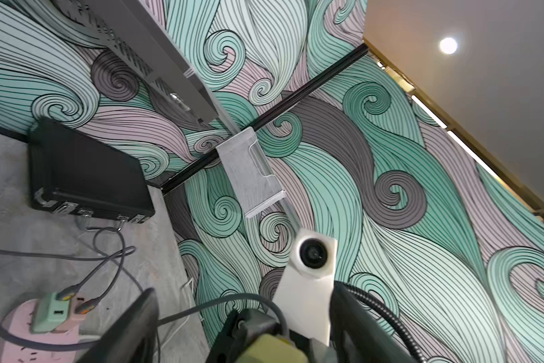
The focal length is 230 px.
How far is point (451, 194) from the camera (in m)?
0.65
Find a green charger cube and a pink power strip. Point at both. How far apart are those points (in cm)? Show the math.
Green charger cube: pixel (53, 309), depth: about 32.9 cm
Pink power strip: pixel (5, 348), depth: about 30.3 cm
Difference across the image: about 5.3 cm
Depth difference = 32.9 - 30.3 = 2.6 cm
Straight-line distance = sqrt(difference across the image^2 + depth difference^2) = sqrt(5.3^2 + 2.6^2) = 5.9 cm
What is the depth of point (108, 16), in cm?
31.1
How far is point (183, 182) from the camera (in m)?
0.97
